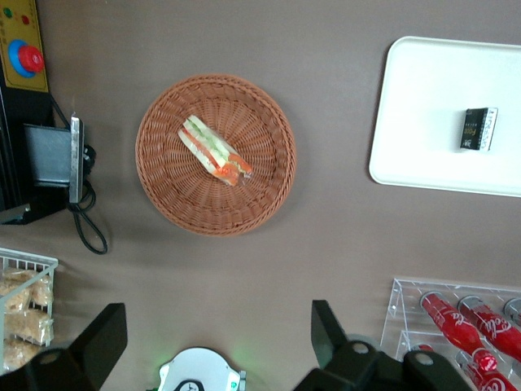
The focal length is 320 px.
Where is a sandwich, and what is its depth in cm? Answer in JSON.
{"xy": [214, 151], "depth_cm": 52.0}
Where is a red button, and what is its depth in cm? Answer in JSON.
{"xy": [25, 57], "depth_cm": 53.6}
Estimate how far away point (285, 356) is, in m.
0.732
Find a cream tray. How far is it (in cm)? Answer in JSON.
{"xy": [423, 122], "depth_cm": 59.5}
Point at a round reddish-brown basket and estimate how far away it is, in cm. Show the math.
Pixel: (175, 204)
Edges: (210, 75), (221, 236)
Apparent span = sqrt((221 - 210)^2 + (236 - 75)^2) = 161 px
Real span ≈ 29.3 cm
Depth = focal length * real span / apparent span = 320 * 29.3 / 161 = 58.2 cm
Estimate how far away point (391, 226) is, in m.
0.648
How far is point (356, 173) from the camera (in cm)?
62.6
